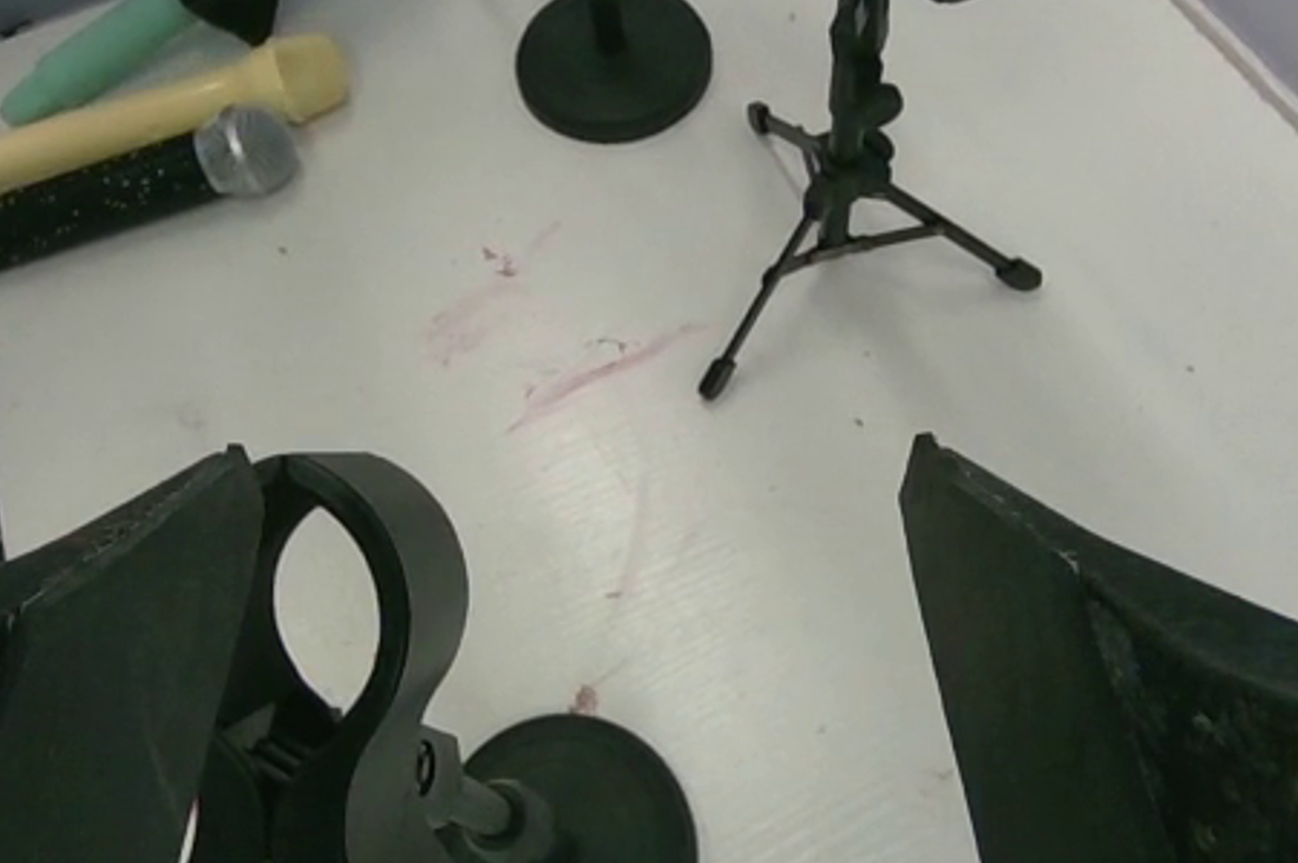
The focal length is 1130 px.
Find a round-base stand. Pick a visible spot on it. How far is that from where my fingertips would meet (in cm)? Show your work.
Where the fingertips would meet: at (580, 475), depth ≈ 14.9 cm
Round-base stand: at (597, 96), depth ≈ 64.1 cm
Ahead = object depth − fingertip depth = 64.1 − 14.9 = 49.2 cm
Right of the fingertips ≈ -1.1 cm
Down from the fingertips ≈ -14.9 cm
Distance = √(ahead² + right² + down²) = √(49.2² + (-1.1)² + (-14.9)²) = 51.4 cm
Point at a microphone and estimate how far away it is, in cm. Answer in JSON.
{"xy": [246, 153], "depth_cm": 60.7}
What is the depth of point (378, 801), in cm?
18.4
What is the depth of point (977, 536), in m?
0.120
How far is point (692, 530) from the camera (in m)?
0.529
